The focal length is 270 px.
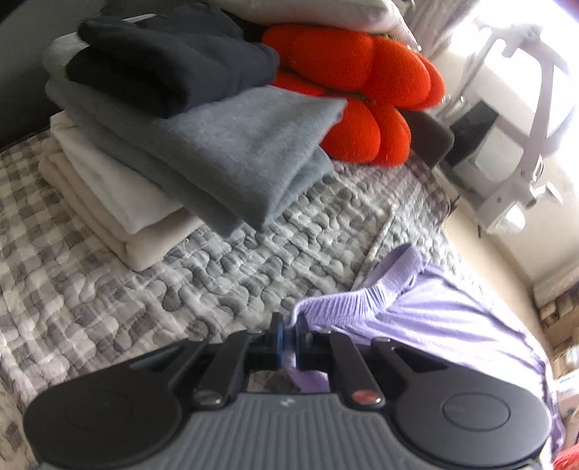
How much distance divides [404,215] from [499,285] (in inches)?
64.60

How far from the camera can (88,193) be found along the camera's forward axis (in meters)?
0.177

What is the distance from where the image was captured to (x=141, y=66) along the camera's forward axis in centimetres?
10.6

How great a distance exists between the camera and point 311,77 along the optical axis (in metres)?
0.362

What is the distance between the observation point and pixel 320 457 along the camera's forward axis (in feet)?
0.136

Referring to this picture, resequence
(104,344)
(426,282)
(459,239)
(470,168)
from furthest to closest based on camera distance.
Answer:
(459,239), (470,168), (426,282), (104,344)

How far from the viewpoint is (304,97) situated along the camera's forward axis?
0.658 ft

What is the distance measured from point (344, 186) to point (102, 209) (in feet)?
0.916

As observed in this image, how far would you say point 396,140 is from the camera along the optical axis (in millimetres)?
428

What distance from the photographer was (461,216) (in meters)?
1.763

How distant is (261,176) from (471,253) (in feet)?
5.829

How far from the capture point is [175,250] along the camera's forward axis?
21.8 cm

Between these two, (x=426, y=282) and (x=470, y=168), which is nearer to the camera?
(x=426, y=282)

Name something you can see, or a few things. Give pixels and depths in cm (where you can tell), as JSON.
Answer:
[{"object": "grey quilted bed", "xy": [180, 289], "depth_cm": 19.9}, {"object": "lilac garment", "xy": [452, 325]}, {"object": "gathered elastic waistband", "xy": [362, 296]}, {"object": "red cushion", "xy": [367, 90], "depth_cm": 37.0}]

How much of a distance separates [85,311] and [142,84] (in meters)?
0.156

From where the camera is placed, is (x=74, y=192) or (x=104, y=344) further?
(x=74, y=192)

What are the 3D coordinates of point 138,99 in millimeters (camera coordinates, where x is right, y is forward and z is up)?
(-84, 118, 88)

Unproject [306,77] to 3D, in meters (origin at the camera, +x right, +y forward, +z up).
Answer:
(0.033, 0.371, 0.289)
